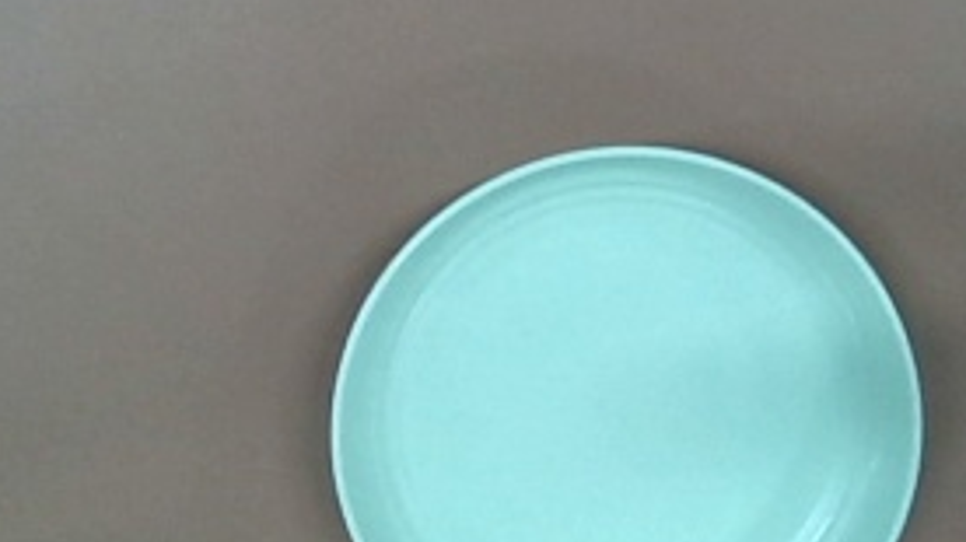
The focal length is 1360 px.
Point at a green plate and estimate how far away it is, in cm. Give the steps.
Position in the image: (628, 431)
Edges: (330, 431), (922, 431)
Span in pixels = 922 - 330 = 592 px
True span ≈ 19.9 cm
Depth = focal length · true span / span in pixels = 1360 · 19.9 / 592 = 45.7 cm
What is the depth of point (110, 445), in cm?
48.3
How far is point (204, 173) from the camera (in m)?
0.468
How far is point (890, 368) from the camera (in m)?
0.455
